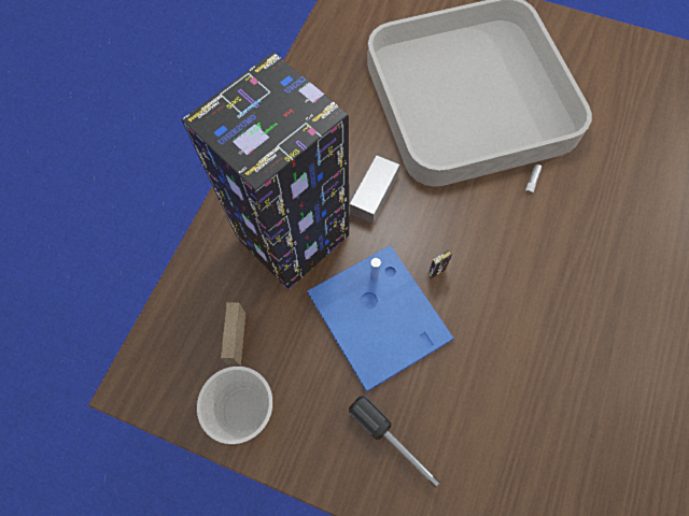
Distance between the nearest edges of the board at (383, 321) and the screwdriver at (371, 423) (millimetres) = 7
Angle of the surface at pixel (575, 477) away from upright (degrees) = 90
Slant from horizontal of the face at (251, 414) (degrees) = 0
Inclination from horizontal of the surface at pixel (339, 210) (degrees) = 90
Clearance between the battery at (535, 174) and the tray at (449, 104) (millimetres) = 8
